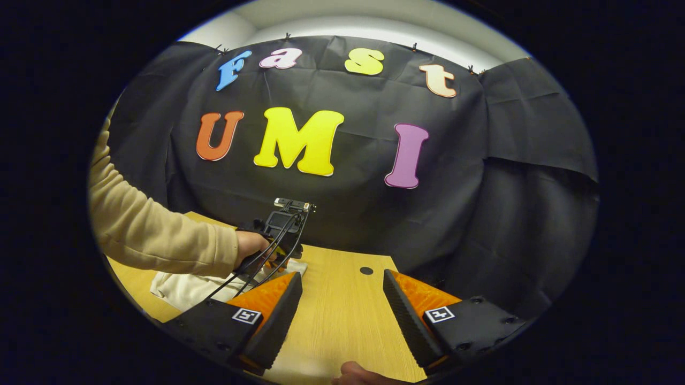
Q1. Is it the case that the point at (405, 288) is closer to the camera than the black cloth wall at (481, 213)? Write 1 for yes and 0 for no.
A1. 1

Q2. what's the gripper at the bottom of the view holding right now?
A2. nothing, the jaws are open

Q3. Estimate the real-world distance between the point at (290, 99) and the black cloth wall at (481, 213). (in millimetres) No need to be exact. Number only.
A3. 1063

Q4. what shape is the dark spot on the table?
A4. The dark spot on the table is round.

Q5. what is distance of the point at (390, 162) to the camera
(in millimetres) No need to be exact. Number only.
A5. 683

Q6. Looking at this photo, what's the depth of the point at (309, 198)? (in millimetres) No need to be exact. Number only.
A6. 715

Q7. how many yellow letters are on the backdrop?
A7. There are two yellow letters on the backdrop.

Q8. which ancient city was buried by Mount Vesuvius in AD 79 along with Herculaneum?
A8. Pompeii was buried along with Herculaneum.

